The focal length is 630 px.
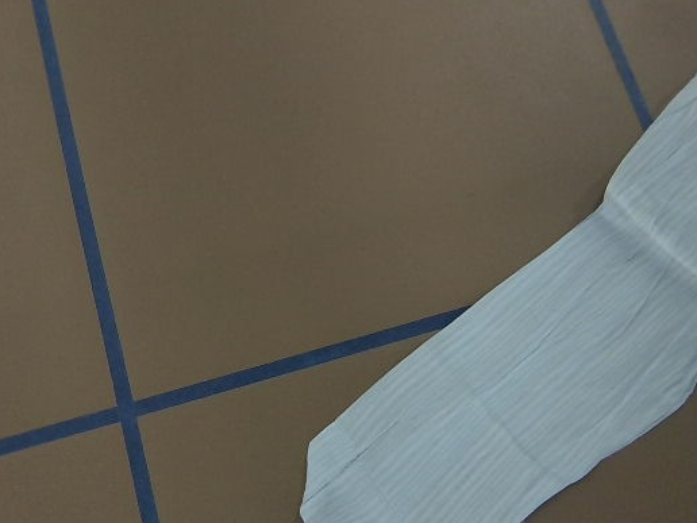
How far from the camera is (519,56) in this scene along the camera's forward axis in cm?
46.6

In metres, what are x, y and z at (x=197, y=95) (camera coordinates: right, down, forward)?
(-0.106, -0.117, 0.450)

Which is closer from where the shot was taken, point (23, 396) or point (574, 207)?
point (23, 396)

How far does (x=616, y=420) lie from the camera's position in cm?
40.4

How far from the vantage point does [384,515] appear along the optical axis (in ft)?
1.264

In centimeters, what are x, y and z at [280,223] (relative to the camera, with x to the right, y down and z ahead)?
(-4.6, -2.6, 43.0)

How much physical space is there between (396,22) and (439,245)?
0.172 m

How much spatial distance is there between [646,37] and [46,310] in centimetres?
47.0

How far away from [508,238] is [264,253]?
168mm

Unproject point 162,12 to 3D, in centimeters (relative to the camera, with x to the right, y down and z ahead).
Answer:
(-13.5, -18.1, 46.5)

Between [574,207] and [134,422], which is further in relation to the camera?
[574,207]

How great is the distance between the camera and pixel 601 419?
404mm

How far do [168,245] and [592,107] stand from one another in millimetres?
317

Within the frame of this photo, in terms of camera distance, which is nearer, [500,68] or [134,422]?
[134,422]

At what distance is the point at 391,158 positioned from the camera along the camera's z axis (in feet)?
1.454

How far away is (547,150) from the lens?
17.67 inches

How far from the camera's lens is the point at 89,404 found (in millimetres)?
398

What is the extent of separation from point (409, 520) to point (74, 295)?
0.260 metres

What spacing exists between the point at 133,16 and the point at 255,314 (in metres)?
0.238

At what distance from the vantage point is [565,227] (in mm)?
437

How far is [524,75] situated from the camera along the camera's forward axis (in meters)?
0.462
